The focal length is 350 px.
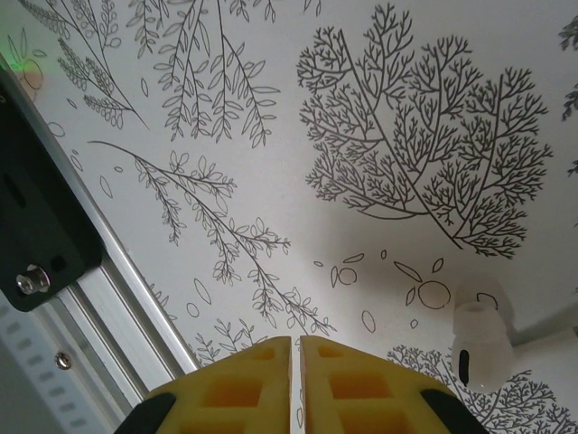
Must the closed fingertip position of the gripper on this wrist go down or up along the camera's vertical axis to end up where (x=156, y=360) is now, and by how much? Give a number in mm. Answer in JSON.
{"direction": "down", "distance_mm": 30}

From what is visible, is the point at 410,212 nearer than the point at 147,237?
Yes

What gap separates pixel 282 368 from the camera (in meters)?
0.07

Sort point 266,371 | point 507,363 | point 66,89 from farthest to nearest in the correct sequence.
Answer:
point 66,89
point 507,363
point 266,371

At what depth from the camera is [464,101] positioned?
8.5 centimetres

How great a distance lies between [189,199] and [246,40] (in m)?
0.06

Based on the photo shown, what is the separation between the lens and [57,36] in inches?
4.94

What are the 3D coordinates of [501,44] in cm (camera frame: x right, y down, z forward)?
(4.8, -3.9, 7.9)

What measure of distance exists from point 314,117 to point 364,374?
0.220ft

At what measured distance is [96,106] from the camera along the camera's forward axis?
12.8 centimetres

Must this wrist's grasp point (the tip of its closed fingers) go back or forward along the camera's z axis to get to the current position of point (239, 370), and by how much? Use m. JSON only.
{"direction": "back", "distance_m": 0.022}

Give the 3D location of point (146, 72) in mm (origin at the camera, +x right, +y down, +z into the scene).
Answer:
(-48, -48, 116)

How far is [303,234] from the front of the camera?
112 millimetres

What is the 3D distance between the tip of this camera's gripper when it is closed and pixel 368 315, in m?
0.03

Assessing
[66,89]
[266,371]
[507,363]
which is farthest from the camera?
[66,89]

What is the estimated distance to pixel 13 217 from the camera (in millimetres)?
150

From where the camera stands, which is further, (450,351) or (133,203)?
(133,203)

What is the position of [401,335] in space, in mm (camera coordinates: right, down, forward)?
(35, 37, 110)

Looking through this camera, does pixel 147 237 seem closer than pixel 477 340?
No

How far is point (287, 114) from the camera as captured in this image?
103 millimetres

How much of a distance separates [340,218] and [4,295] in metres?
0.17

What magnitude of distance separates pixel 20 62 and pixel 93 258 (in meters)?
0.08

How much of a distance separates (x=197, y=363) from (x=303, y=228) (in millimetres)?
84

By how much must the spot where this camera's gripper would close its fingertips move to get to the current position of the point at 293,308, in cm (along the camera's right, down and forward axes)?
(0.0, -0.4, 2.9)

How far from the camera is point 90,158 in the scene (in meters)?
0.14

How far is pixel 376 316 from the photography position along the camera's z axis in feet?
0.37
